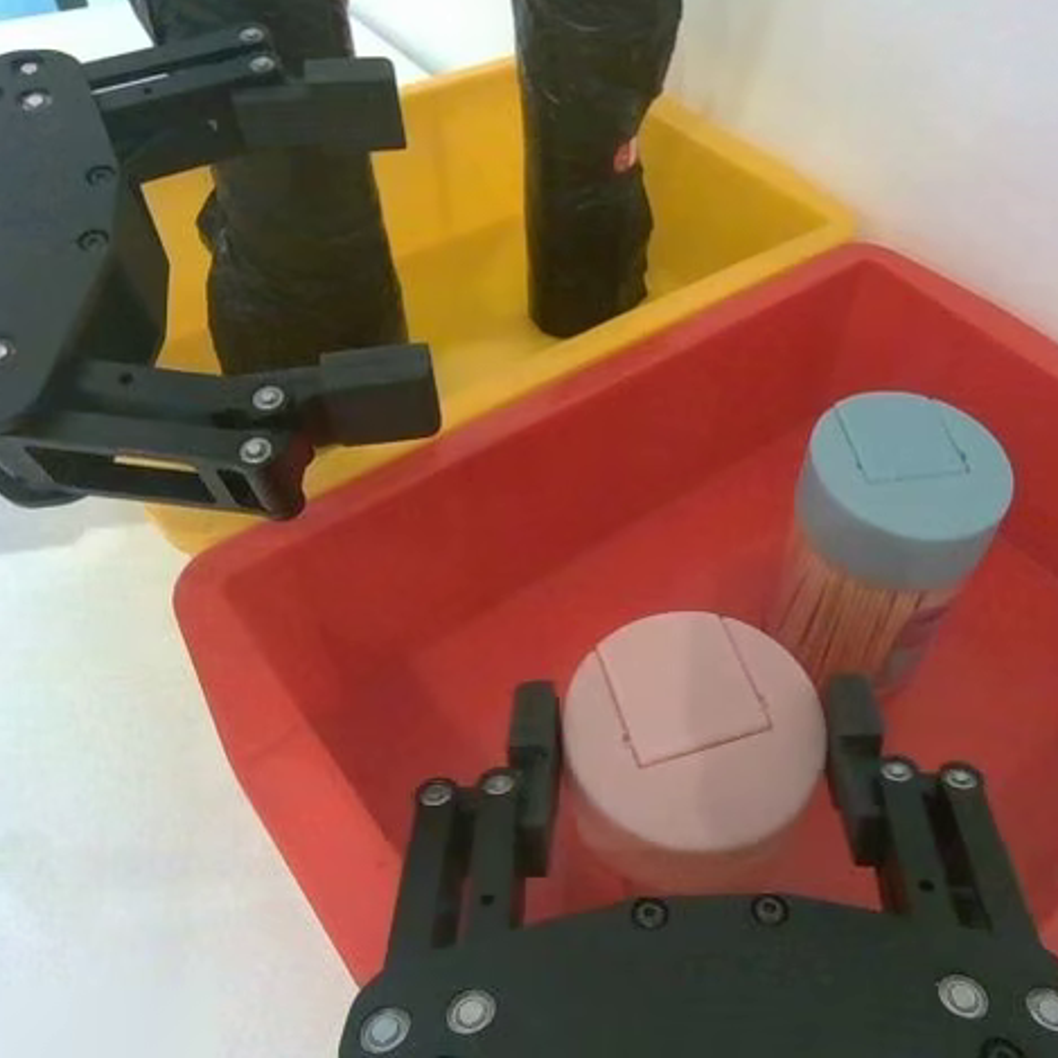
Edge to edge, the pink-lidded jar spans 43 mm.
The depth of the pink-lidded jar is 139 mm.
